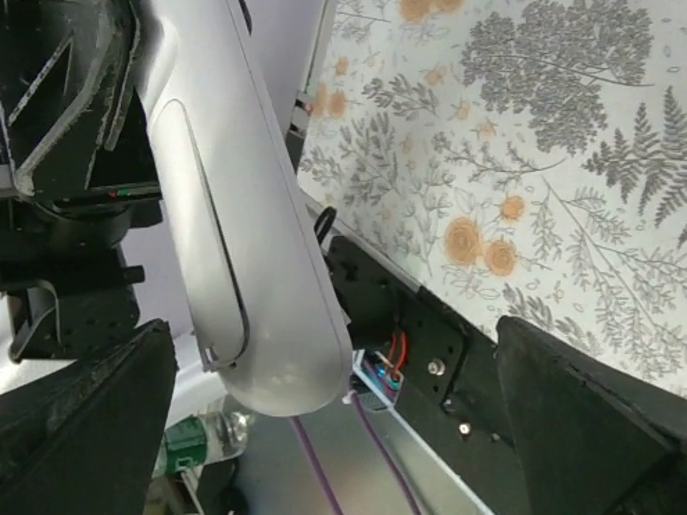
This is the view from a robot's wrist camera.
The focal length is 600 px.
<question>Next: depth of the point at (393, 190) minus depth of the point at (637, 17).</question>
<answer>The point at (393, 190) is 18.7 cm farther back.</answer>
<question>Estimate the real-world distance between the point at (172, 376) and the point at (31, 343).</question>
<answer>Roughly 22.0 cm.</answer>
<question>Tell me how far into the scene the point at (82, 379) sits, measured from the camera.</question>
<answer>Close to 10.2 cm.</answer>
<question>Depth of the point at (61, 411) from the viewer?</question>
<answer>The point at (61, 411) sits about 9.0 cm away.</answer>
<question>Which is closer to where the photo was taken from, the point at (611, 279) or the point at (31, 343)?</question>
<answer>The point at (31, 343), it seems.</answer>
<question>How long would a straight line from the point at (393, 190) to the point at (611, 279) be?</question>
<answer>About 22.3 cm apart.</answer>
